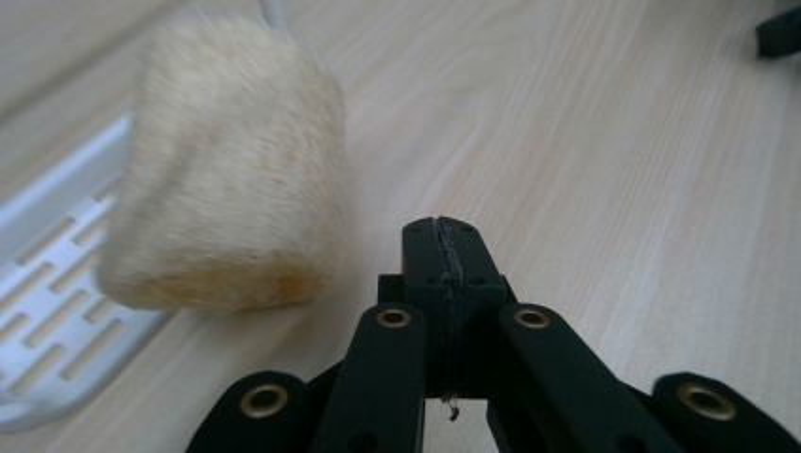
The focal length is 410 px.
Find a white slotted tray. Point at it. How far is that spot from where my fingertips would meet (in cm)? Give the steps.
Where the fingertips would meet: pixel (435, 253), depth ≈ 11.4 cm
White slotted tray: pixel (74, 335), depth ≈ 13.5 cm
Forward = object depth − fingertip depth = 13.5 − 11.4 = 2.1 cm
Right of the fingertips ≈ -11.8 cm
Down from the fingertips ≈ 2.9 cm
Total distance = √(forward² + right² + down²) = √(2.1² + (-11.8)² + 2.9²) = 12.3 cm
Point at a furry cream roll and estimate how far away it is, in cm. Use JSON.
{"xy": [225, 218], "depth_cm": 10.5}
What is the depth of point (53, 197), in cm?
14.6
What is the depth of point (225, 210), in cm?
10.5
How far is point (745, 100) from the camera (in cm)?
20.1
